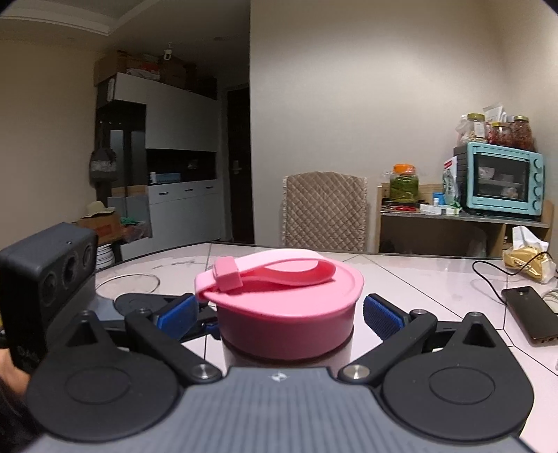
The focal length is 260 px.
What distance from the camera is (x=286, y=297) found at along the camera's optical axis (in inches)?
4.84

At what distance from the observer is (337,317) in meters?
0.114

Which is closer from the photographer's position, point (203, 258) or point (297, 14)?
point (203, 258)

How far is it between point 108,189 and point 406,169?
237.8cm

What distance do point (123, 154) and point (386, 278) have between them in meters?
2.489

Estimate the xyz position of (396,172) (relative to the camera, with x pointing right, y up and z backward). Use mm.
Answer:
(536, 296, -1110)

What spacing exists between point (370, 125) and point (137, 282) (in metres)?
1.240

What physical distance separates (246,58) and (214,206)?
1801 mm

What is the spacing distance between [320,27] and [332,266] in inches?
62.49

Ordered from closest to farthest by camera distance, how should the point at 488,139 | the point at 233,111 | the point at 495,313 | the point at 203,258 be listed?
the point at 495,313, the point at 203,258, the point at 488,139, the point at 233,111

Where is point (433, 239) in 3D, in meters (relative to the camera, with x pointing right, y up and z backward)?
(0.748, -0.018, -1.123)

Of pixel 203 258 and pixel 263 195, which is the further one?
pixel 263 195

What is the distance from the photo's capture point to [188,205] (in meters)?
2.634

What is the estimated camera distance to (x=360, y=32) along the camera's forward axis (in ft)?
3.519

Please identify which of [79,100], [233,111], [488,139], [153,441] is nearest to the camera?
[153,441]

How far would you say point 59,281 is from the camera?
0.313ft

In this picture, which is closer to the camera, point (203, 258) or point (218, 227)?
point (203, 258)

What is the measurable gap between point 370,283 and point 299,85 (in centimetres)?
124.3

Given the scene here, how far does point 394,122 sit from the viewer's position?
1.147m

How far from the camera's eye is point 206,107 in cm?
270.2

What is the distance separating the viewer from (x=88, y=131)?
1689 millimetres

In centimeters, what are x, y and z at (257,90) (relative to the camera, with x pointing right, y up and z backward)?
(-14.4, 86.6, -137.4)

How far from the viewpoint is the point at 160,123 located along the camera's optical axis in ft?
6.968
